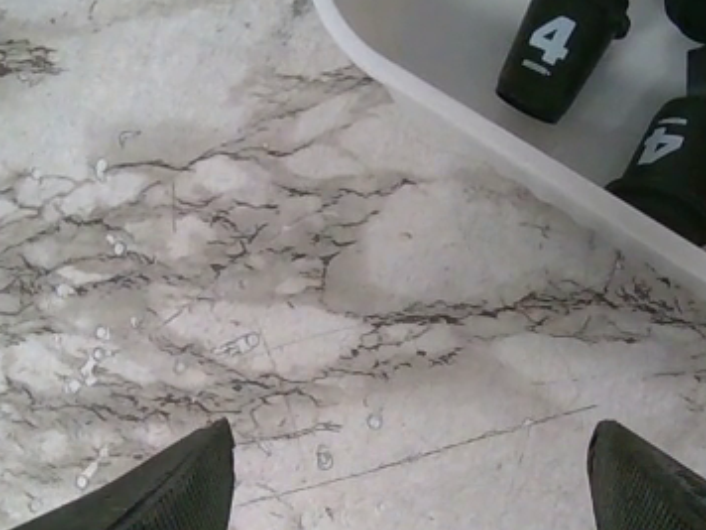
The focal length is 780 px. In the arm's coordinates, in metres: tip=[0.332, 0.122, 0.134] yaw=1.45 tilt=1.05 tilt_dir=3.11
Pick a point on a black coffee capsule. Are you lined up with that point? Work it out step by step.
Black coffee capsule: at (580, 10)
Where the gripper would land if it went straight down: (458, 463)
Offset right in the image: about 0.044 m
Offset up in the image: about 0.138 m
Image right, in the arm's axes = (cos(yaw), sin(yaw)) = (cos(1.45), sin(1.45)) = (0.121, 0.993)
Image up, in the arm's axes = (-sin(yaw), cos(yaw)) = (-0.993, 0.121)
Move = offset right * image right + offset up * image up = 0.044 * (0.121, 0.993) + 0.138 * (-0.993, 0.121) = (-0.132, 0.060) m
New position = tip + move = (0.332, 0.122) + (-0.132, 0.060) = (0.200, 0.182) m
Length of the move = sqrt((-0.132)^2 + 0.060^2) = 0.145 m
Lined up (within 0.02 m)? 0.145 >= 0.02, so no
